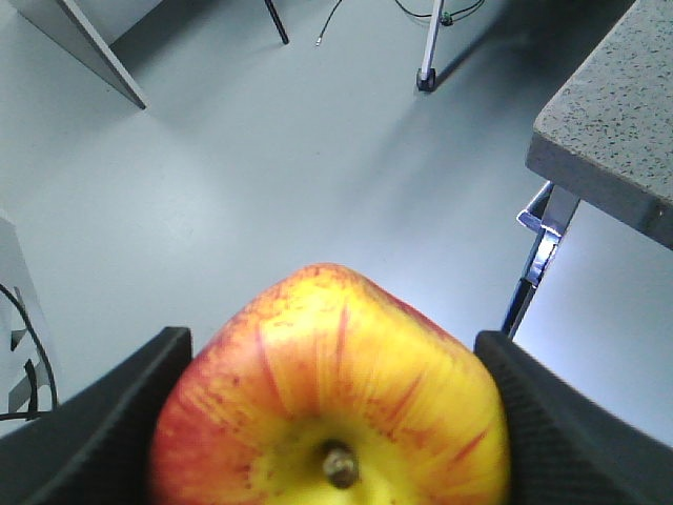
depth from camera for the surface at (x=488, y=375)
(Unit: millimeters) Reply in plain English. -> The z-distance from the camera to the surface at (x=488, y=375) is 99 mm.
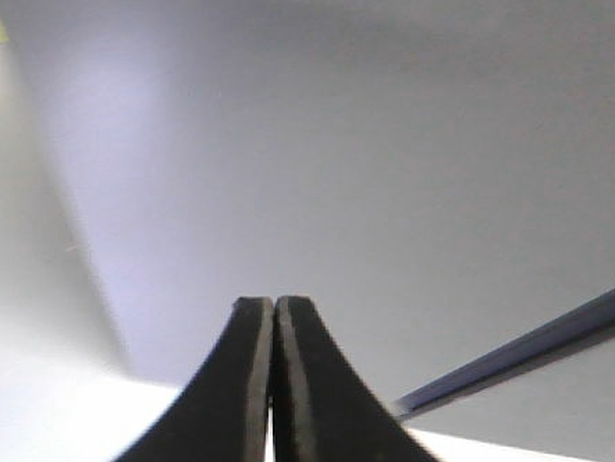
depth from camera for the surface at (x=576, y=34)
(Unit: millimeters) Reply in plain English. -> The z-distance from the camera to the surface at (x=576, y=34) is 261 mm.
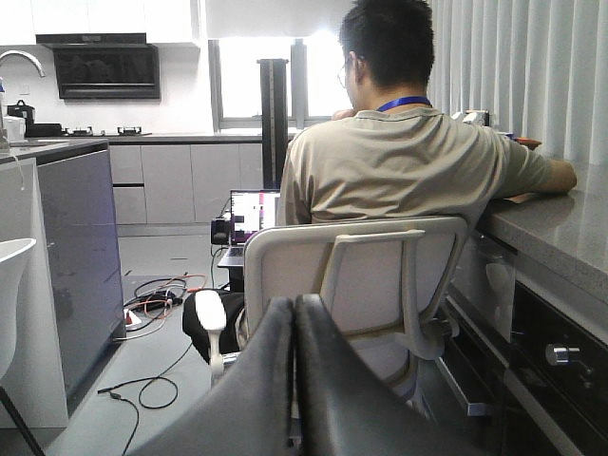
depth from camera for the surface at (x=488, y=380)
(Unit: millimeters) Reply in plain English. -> The z-distance from the camera to the surface at (x=488, y=380) is 1082 mm.
